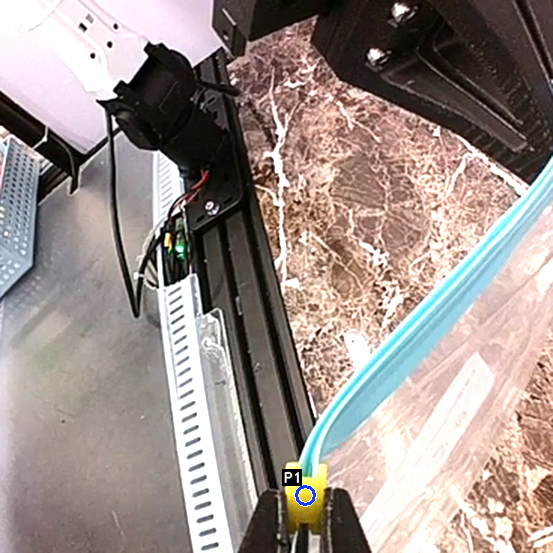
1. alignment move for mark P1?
0.000 m right, then 0.006 m up.
